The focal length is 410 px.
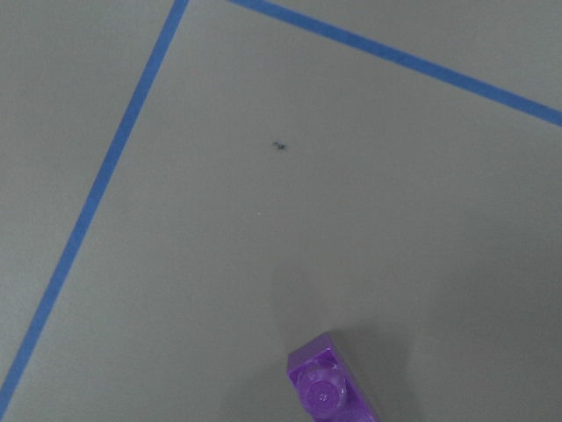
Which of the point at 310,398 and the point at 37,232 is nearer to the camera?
the point at 310,398

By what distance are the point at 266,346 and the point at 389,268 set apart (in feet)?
0.327

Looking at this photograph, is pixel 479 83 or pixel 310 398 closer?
pixel 310 398

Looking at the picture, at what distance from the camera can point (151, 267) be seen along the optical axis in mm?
288

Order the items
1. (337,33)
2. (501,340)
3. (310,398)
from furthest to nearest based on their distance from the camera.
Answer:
1. (337,33)
2. (501,340)
3. (310,398)

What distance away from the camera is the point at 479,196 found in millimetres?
279

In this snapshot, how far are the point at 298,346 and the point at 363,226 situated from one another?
0.094 metres

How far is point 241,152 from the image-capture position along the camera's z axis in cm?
29.0

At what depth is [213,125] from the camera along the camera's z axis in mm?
292

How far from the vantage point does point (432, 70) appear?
11.26 inches

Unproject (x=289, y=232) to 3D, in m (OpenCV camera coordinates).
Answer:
(0.006, 0.013, 0.284)

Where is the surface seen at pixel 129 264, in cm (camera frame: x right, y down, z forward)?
(-10.7, 3.6, 28.9)

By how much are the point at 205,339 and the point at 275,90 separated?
7.14 inches

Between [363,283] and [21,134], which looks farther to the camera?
[21,134]

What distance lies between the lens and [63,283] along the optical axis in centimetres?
29.0

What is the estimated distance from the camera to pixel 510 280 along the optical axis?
10.77 inches

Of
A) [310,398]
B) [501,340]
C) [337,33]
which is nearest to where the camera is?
[310,398]

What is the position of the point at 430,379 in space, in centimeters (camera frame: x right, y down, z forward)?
(10.0, 11.1, 27.2)

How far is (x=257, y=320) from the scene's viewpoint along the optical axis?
0.923 feet

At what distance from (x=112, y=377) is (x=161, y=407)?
40 millimetres

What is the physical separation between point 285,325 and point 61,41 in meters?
0.264

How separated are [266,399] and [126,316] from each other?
11.3cm

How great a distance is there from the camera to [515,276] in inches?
10.77
